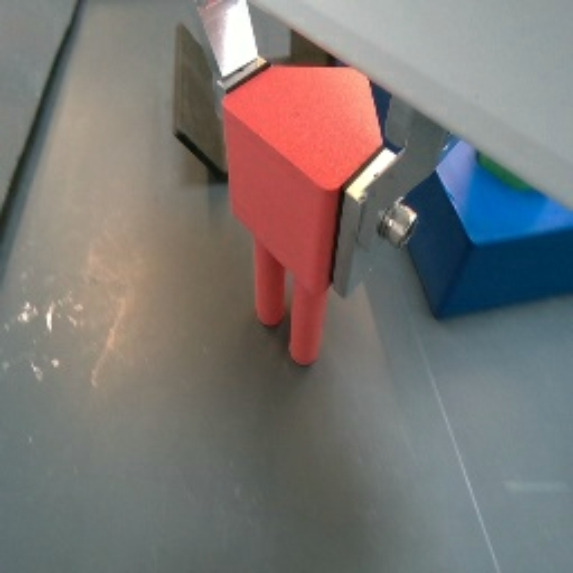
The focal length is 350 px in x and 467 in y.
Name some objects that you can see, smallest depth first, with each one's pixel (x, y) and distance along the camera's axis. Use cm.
1. blue plastic block: [480, 242]; 16.3 cm
2. green plastic object: [495, 168]; 18.2 cm
3. dark metal plate: [198, 126]; 24.4 cm

